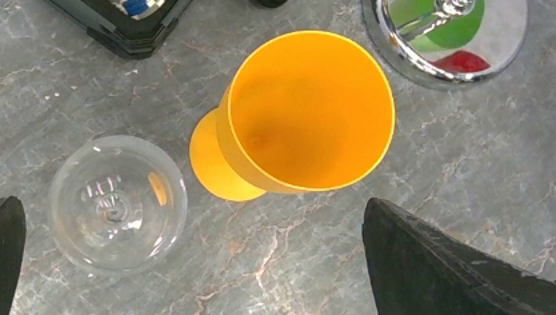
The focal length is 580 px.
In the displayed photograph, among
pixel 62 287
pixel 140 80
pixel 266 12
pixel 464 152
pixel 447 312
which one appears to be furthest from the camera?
pixel 464 152

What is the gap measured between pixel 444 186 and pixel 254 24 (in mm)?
203

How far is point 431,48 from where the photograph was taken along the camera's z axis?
48.2cm

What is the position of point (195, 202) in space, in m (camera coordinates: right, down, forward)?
(-0.063, 0.033, 0.427)

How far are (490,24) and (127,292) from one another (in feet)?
1.194

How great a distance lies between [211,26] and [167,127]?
0.290ft

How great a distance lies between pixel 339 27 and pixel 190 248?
21.6cm

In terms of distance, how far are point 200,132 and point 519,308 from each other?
1.182 feet

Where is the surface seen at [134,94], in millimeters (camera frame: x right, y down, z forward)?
(-109, -48, 422)

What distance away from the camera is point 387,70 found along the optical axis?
488 mm

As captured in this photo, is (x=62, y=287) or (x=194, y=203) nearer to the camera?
(x=62, y=287)

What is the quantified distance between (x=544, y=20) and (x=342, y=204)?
0.257m

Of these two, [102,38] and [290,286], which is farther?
[290,286]

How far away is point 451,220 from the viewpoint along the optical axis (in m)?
0.488

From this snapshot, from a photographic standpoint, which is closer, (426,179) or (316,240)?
(316,240)

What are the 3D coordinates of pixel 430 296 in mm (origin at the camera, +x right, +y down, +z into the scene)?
(28, 26, 111)

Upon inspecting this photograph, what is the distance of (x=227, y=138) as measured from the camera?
0.288 meters

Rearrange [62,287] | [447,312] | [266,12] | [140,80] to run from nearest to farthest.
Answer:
1. [447,312]
2. [62,287]
3. [140,80]
4. [266,12]

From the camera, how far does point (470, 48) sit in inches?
19.41

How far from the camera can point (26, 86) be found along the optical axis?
399 millimetres

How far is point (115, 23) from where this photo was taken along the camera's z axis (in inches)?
14.69

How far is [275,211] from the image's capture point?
445 millimetres

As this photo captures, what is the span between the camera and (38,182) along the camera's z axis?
39.4cm
